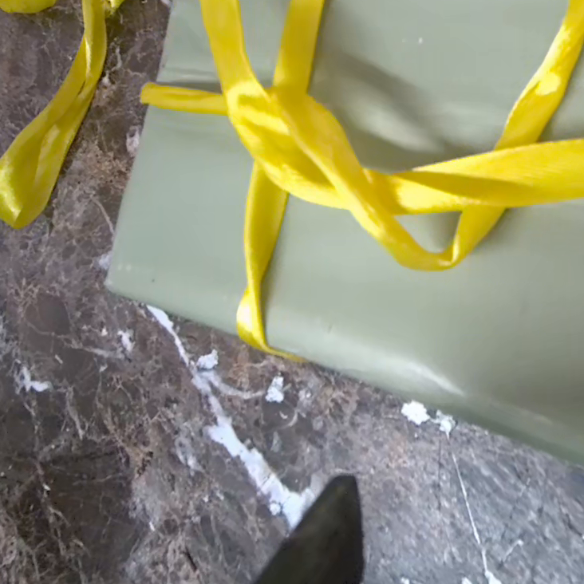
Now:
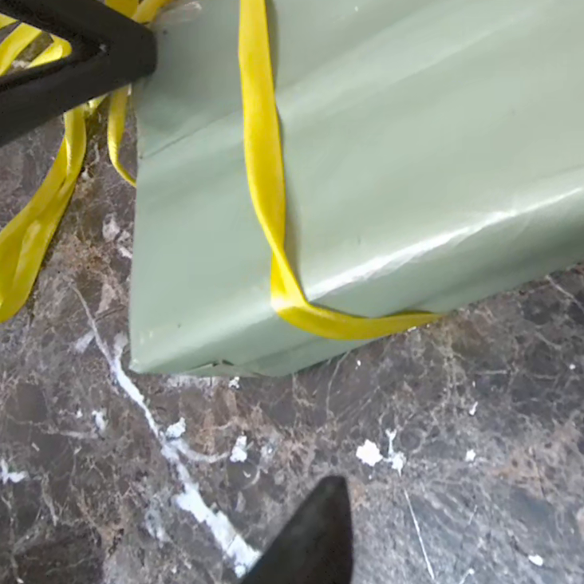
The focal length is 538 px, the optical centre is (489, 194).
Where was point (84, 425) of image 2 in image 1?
[110, 344]
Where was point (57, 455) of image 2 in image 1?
[81, 370]
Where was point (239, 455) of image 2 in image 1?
[275, 396]
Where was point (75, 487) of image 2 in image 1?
[101, 404]
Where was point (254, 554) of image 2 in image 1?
[288, 498]
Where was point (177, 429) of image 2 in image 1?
[209, 361]
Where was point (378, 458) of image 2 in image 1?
[425, 418]
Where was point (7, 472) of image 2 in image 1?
[30, 380]
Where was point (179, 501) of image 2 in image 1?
[211, 433]
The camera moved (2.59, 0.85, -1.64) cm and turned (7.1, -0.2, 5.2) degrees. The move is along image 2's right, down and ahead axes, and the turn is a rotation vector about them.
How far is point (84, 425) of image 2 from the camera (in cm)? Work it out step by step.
In image 1: (110, 344)
Lens distortion: small, but non-square pixels can throw off triangulation
Depth by eye ~ 26.0 cm
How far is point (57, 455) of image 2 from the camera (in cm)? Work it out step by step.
In image 1: (81, 370)
Lens distortion: small, but non-square pixels can throw off triangulation
Depth by eye ~ 26.2 cm
